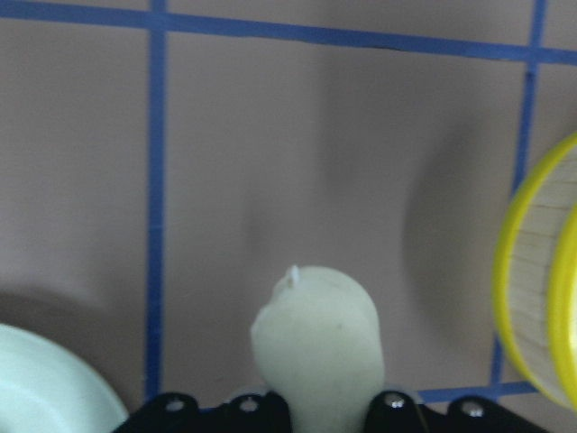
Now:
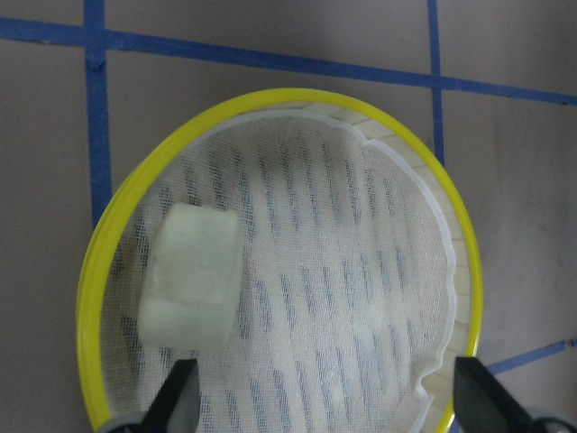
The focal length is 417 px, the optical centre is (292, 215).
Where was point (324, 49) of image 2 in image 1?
out of view
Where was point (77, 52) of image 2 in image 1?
[520, 66]
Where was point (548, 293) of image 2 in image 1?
out of view
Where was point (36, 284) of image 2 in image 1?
[474, 234]
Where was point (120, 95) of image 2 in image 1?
[542, 99]
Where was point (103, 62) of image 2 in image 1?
[534, 73]
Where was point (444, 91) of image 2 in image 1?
out of view
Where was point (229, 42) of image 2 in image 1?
out of view
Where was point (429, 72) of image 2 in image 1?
out of view
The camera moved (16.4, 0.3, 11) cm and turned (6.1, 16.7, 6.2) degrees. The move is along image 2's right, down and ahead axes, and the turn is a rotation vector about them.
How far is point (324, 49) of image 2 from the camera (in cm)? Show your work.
Match in image 1: out of view, so can't triangulate
Estimated depth ≈ 27.9 cm
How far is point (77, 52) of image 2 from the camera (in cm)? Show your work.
Match in image 1: (520, 66)
Lens distortion: small
Corrected for the turn = (520, 66) rotated by (-6.1, -16.7, -6.2) degrees = (364, 112)
Parallax in x = 364 - 77 = 287 px
Pixels from centre = 364 - 292 = 72 px
Depth = (focal length * move right - pixels from centre * move ahead) / parallax = (417 * 16.4 - 72 * 11) / 287 = (6838.8 - 792) / 287 = 6046.8 / 287 = 21.1 cm
